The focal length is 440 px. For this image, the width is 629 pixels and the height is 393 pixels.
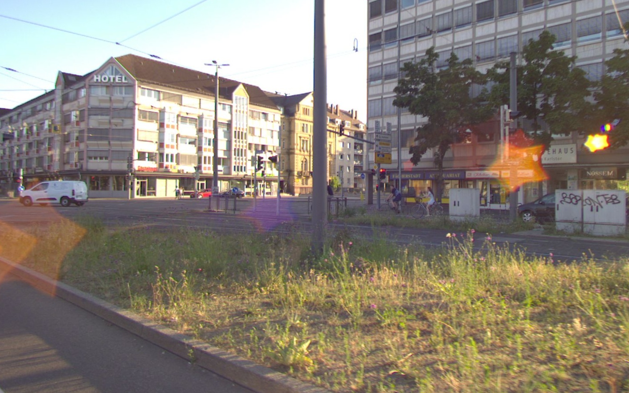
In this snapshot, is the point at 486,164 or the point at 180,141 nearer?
the point at 486,164

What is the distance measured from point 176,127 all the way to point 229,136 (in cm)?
1032

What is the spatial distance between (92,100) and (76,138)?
711 cm

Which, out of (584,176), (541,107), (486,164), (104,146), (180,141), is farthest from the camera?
(180,141)

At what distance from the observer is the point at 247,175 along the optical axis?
262ft

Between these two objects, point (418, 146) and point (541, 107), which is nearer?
point (541, 107)

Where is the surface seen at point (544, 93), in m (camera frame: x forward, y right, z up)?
(24.40, 13.22, 5.75)

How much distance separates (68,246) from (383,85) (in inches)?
1365

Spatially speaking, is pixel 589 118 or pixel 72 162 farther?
pixel 72 162

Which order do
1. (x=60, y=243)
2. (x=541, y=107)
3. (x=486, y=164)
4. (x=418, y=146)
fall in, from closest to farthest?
1. (x=60, y=243)
2. (x=541, y=107)
3. (x=486, y=164)
4. (x=418, y=146)

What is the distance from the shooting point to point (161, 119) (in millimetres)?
67652

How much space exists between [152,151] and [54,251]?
200 feet

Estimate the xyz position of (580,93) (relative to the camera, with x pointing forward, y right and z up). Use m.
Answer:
(22.77, 14.36, 5.40)

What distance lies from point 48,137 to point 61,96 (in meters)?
8.95

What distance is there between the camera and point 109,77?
6422 centimetres

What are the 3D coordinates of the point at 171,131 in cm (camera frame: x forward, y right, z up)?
(6842, -2191, 976)

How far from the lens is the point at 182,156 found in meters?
70.2

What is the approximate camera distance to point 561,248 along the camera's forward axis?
10.4 m

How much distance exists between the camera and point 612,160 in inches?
1076

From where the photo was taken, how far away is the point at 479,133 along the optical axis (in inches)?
1207

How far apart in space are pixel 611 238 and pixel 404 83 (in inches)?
831

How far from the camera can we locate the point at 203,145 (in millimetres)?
72969

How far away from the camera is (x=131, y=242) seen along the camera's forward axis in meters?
10.9
